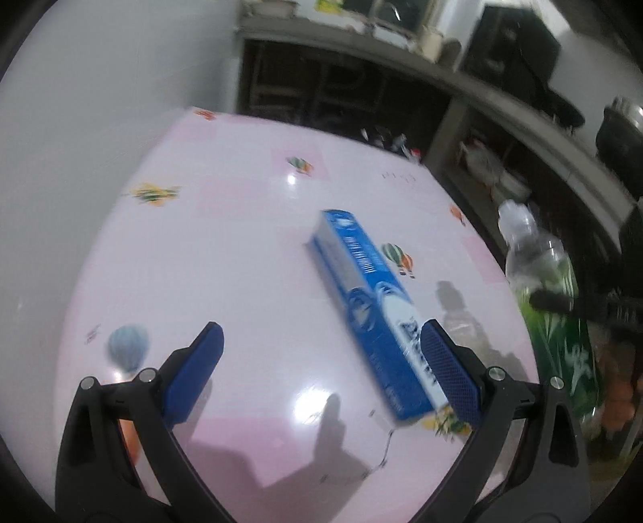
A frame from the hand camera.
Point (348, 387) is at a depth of 0.174 m.
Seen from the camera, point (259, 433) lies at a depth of 0.135 m.
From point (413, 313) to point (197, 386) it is 0.156 m.
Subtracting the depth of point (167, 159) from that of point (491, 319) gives -0.050 m.
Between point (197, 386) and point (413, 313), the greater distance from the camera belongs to point (413, 313).
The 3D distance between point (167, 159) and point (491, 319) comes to 0.513 m.
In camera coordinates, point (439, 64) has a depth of 1.125 m.
